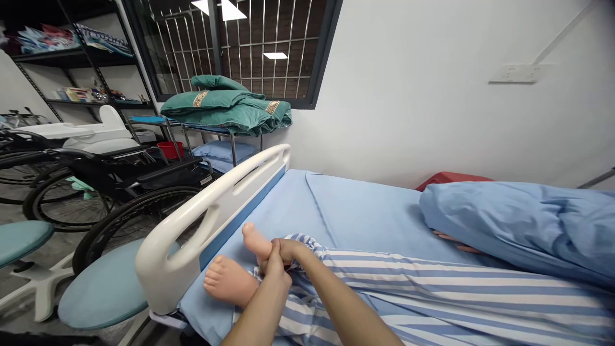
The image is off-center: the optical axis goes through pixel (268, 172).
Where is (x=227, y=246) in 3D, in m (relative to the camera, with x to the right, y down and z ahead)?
(-0.127, 0.301, 0.457)

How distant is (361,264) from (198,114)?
1338 millimetres

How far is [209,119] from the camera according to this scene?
101.6 cm

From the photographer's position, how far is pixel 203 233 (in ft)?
1.193

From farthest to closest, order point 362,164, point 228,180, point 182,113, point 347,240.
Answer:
point 362,164, point 182,113, point 347,240, point 228,180

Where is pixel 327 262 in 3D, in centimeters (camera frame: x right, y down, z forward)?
(14.4, 29.3, 36.6)

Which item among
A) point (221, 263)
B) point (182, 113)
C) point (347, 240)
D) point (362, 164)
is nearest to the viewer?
point (221, 263)

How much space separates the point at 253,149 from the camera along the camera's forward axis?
1.438 metres

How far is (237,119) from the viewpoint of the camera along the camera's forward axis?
817mm

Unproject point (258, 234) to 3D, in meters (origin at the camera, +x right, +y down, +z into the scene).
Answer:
(-0.028, 0.212, 0.387)

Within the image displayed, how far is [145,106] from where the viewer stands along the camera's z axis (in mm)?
1738

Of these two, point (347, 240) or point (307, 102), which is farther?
point (307, 102)

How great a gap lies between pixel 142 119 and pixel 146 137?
25.6 centimetres

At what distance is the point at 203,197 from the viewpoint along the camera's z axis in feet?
1.043

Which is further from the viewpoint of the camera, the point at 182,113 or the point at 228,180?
the point at 182,113

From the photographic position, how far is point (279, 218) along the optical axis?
56.0cm

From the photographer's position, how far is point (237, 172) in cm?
41.0

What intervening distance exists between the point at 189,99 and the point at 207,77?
0.205 metres

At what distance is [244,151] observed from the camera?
132.5 cm

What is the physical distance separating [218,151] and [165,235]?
1.172m

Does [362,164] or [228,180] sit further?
[362,164]

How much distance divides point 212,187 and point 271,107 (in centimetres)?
88.8

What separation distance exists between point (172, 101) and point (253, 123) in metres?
0.664
